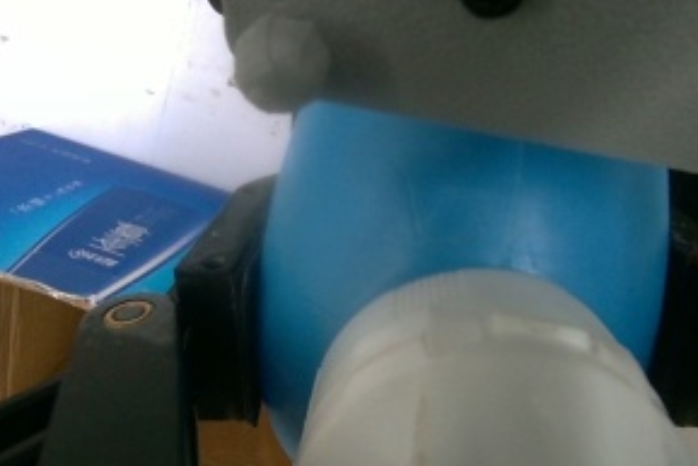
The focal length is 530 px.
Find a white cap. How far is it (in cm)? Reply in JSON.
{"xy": [481, 375], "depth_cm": 5.0}
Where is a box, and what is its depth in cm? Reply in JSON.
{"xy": [30, 225], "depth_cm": 25.6}
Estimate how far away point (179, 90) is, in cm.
35.5
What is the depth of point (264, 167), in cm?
36.8
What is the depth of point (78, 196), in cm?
29.8
